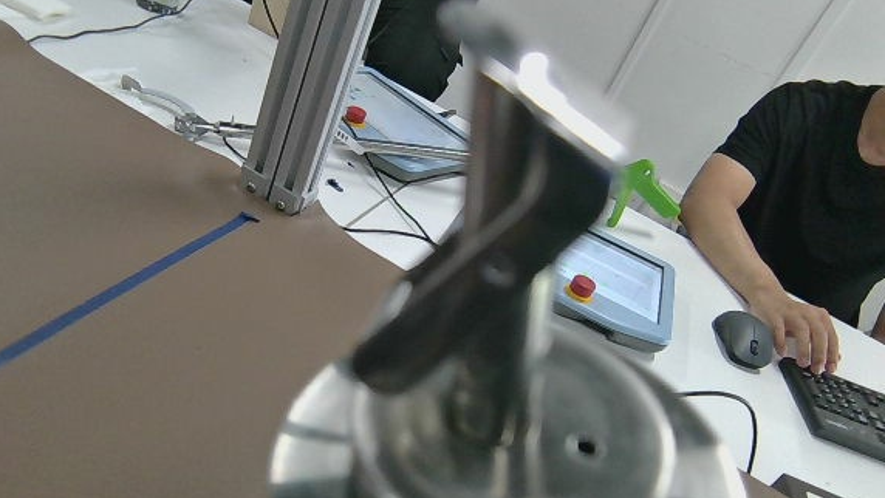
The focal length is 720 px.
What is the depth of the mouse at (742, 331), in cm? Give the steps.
Actual size: about 8.7 cm
Endpoints: (734, 311), (758, 368)
Size in the image = sqrt((758 - 734)^2 + (368 - 311)^2) = 62 px
Depth = focal length * actual size / size in the image = 720 * 8.7 / 62 = 101.0 cm
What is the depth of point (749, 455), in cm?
77.4
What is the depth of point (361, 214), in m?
0.90
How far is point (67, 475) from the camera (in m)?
0.38
